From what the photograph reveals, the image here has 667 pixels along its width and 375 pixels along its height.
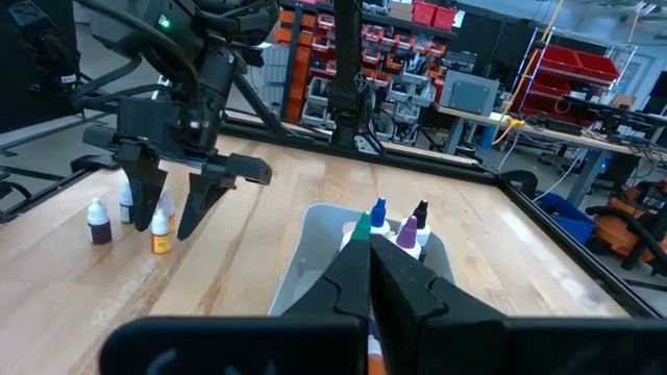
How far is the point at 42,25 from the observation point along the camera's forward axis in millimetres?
612

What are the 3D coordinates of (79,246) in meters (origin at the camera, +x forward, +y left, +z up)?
(0.335, 0.256, -0.057)

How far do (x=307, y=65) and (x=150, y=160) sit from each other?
2141 mm

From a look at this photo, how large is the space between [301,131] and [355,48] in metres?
0.229

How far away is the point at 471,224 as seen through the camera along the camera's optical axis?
1.824ft

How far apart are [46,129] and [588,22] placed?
5.711m

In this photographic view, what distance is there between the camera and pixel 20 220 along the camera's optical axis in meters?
0.351

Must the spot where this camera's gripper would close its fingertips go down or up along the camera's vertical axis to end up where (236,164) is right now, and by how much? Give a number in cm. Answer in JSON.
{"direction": "up", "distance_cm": 4.2}

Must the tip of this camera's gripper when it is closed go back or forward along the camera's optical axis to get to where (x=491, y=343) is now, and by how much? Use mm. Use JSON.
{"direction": "back", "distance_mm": 71}

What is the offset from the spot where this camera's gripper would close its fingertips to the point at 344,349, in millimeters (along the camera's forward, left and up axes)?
(-73, 10, 1)

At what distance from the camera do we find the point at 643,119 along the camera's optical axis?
275.1 centimetres

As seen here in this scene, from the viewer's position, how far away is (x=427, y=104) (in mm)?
2151

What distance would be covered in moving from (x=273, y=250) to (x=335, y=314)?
1.134 feet

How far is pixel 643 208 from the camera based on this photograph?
7.197 ft

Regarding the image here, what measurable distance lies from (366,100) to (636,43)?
203.71 inches

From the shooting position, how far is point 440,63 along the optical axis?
2.115m

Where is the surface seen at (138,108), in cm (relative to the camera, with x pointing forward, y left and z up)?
(28.0, 16.5, 6.7)

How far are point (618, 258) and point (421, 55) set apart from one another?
197.6cm

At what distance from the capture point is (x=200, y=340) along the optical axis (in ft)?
0.117

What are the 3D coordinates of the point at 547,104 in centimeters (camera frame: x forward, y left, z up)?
(365.3, -231.4, 92.6)

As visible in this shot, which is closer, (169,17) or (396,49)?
(169,17)

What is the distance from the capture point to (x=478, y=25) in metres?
4.057

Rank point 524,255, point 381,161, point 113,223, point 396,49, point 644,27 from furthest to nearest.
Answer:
point 644,27 > point 396,49 > point 381,161 > point 524,255 > point 113,223

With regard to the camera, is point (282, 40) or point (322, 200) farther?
point (282, 40)

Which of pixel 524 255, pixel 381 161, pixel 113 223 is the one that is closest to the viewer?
pixel 113 223

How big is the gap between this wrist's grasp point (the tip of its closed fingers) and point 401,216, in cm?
43.6

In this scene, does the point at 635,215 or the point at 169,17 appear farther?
the point at 635,215
